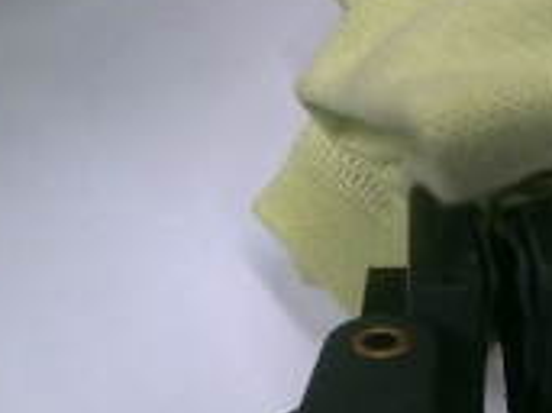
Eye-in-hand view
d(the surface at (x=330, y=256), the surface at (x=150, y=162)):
7 centimeters
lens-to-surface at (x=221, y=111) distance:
17 centimeters
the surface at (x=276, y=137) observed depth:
16 centimeters
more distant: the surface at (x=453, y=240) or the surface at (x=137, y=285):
the surface at (x=137, y=285)
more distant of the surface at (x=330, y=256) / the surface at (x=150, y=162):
the surface at (x=150, y=162)
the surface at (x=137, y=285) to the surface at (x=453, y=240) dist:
9 centimeters
